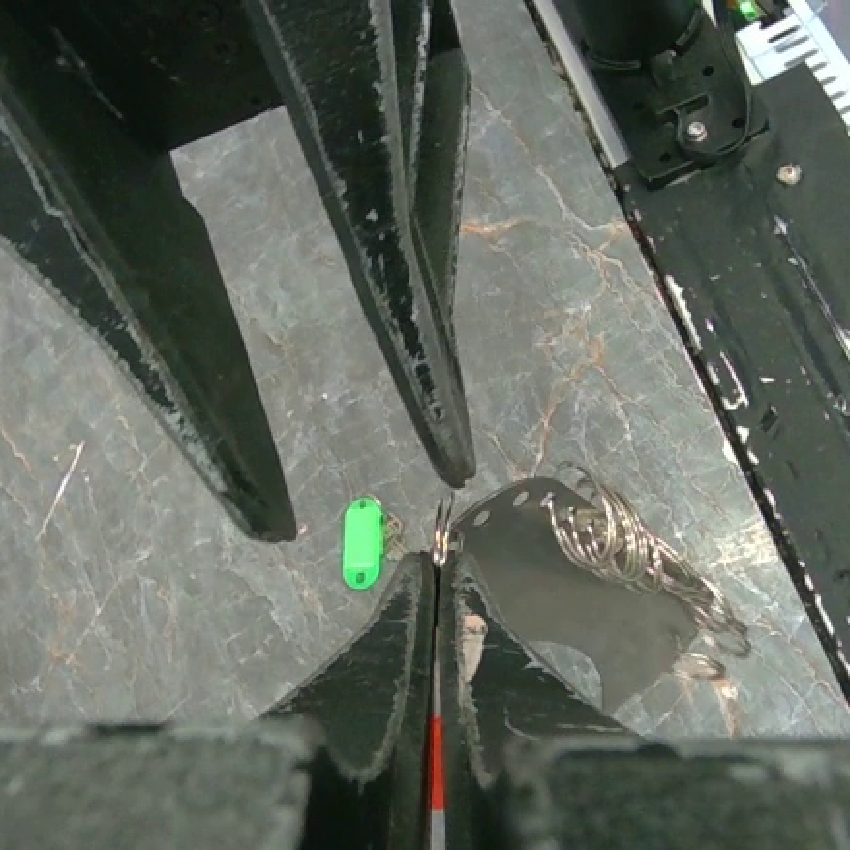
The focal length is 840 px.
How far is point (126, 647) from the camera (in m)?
0.483
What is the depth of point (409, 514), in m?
0.444
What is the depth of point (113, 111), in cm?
13.0
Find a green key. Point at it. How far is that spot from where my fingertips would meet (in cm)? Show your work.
Where the fingertips would meet: at (437, 572), depth ≈ 14.9 cm
Green key: at (364, 514), depth ≈ 44.8 cm
Ahead = object depth - fingertip depth = 44.8 - 14.9 = 29.9 cm
Right of the fingertips ≈ -4.3 cm
Down from the fingertips ≈ 0.6 cm
Straight-line distance = sqrt(ahead^2 + right^2 + down^2) = sqrt(29.9^2 + (-4.3)^2 + 0.6^2) = 30.2 cm
